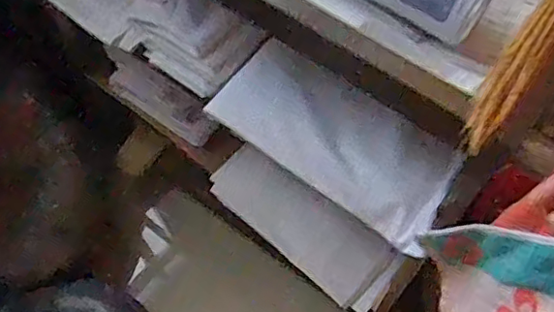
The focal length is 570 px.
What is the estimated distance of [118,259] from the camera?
4.173ft

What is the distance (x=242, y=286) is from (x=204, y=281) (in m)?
0.094

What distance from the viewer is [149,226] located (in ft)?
4.254

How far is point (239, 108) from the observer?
72.9 cm

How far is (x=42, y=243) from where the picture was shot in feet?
3.927

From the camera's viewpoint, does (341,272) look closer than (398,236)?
No

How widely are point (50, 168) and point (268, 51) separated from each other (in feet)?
2.312

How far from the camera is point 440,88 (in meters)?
0.486

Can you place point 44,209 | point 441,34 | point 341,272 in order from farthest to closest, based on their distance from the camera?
point 44,209, point 341,272, point 441,34

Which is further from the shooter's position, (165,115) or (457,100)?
(165,115)

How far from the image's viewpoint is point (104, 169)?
1.270 m

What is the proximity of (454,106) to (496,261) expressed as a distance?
0.578 feet

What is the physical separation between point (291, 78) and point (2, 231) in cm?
76.4

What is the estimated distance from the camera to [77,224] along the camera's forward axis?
1.241m

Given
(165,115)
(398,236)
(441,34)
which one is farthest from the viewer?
(165,115)

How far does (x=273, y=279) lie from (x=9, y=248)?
1.941 feet

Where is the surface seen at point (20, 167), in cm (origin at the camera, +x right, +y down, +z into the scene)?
(-54.1, 2.4, 119.6)

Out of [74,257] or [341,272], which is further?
[74,257]

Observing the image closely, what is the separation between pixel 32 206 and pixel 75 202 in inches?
3.42

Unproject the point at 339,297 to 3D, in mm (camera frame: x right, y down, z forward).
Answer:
(102, 231, 923)

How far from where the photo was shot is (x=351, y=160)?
691 mm

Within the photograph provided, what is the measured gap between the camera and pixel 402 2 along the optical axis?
1.777 ft

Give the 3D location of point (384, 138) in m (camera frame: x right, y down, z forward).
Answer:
(0.128, -0.021, 0.679)
